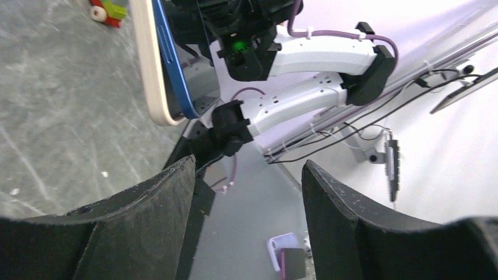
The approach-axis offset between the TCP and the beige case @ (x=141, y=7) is 5.1 cm.
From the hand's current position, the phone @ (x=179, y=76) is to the left.
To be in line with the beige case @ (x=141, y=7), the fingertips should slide 5.3 cm to the left.
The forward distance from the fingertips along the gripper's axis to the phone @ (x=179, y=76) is 3.9 cm.
